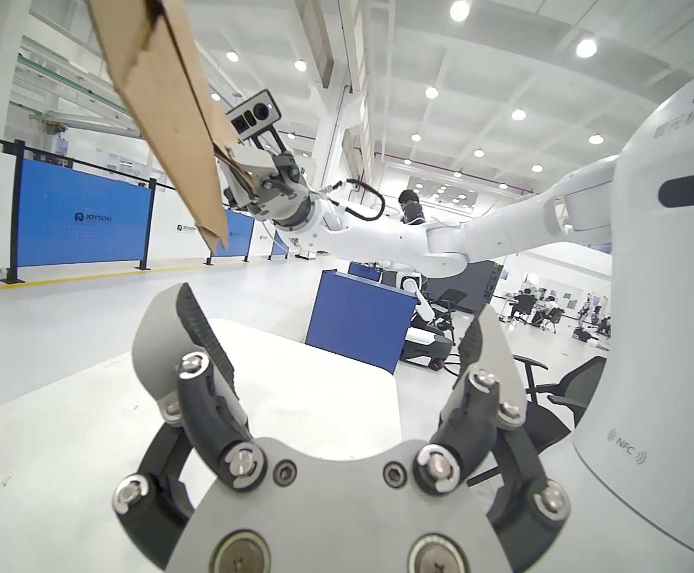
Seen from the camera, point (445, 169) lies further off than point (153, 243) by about 10.1 ft.
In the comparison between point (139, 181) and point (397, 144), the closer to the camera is point (139, 181).
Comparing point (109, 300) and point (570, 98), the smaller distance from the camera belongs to point (109, 300).
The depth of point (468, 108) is 15.5 ft.
